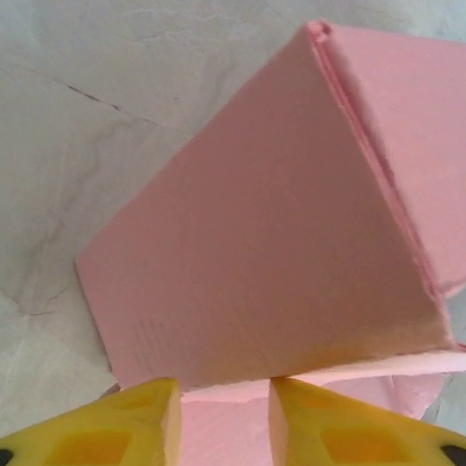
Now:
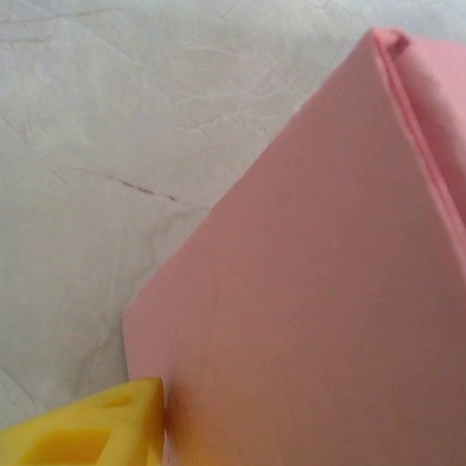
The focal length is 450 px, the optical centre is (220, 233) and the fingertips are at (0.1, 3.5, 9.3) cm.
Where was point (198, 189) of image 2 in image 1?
[140, 100]
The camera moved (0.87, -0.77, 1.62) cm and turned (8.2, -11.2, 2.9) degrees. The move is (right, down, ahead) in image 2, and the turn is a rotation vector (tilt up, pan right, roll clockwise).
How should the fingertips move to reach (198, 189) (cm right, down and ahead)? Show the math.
Same point in image 1: (140, 100)
Lens distortion: small
Without the rotation = (140, 100) rotated by (-8.2, 11.2, -2.9) degrees = (225, 171)
Parallax in x = 225 − 198 = 27 px
Pixels from centre = 225 − 220 = 5 px
Depth = (focal length × move right − pixels from centre × move ahead) ÷ parallax = (450 × 0.87 − 5 × 1.62) ÷ 27 = (391.5 − 8.1) ÷ 27 = 383.4 ÷ 27 = 14.2 cm
Right of the camera = (x − centre x) × depth ÷ focal length = (198 − 220) × 14.2 ÷ 450 = -0.7 cm
Down from the camera = (y − centre y) × depth ÷ focal length = (189 − 233) × 14.2 ÷ 450 = -1.4 cm
Offset = (right, down, depth) − fingertips = (-0.7, -1.4, 14.2) − (0.1, 3.5, 9.3) = (-0.8, -4.9, 4.9) cm
Would the fingertips close on that exact spot? no
